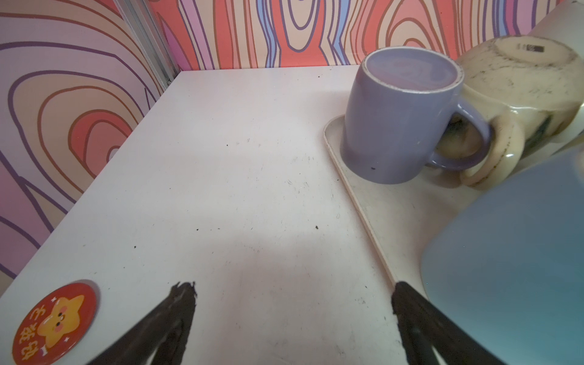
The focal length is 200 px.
> Give the straight-line distance between the lilac ceramic mug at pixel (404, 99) and the tool tip.
141 mm
> Give the straight-line distance between the red badge and the tool tip.
187 mm
> Give the straight-line distance between the tray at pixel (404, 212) and the tool tip.
139 mm
